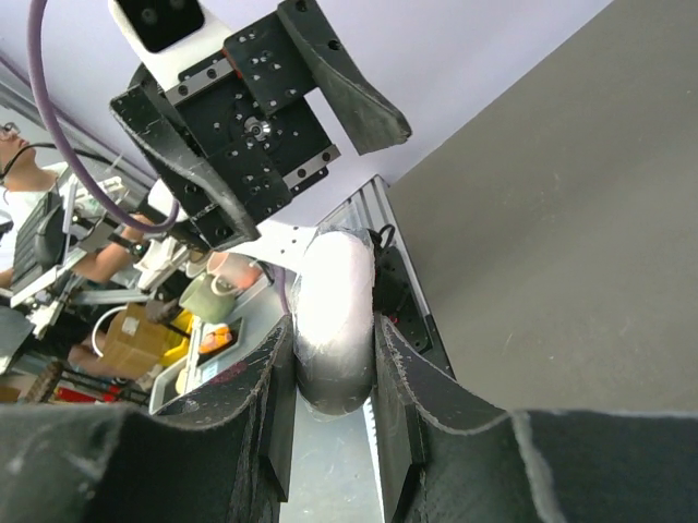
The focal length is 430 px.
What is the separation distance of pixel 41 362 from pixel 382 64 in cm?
299.8

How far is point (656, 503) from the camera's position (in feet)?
0.100

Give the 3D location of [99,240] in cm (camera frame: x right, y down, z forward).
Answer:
(-48.5, -4.8, 82.7)

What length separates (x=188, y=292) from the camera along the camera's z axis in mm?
931

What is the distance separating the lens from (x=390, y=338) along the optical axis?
11.6 centimetres

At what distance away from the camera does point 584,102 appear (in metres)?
0.556

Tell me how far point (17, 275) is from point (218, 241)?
71.8cm

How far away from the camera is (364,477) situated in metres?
0.489

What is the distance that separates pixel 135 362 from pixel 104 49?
2335mm

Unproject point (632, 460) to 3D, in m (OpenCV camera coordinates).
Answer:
(0.022, 0.015, 0.032)

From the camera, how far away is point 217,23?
25.9 centimetres

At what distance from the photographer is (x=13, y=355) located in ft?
8.100

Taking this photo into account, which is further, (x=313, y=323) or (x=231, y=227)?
(x=231, y=227)

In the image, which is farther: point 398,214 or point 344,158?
point 344,158

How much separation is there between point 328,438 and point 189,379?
0.473m

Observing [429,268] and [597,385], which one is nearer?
[597,385]

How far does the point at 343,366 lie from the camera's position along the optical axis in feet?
0.403
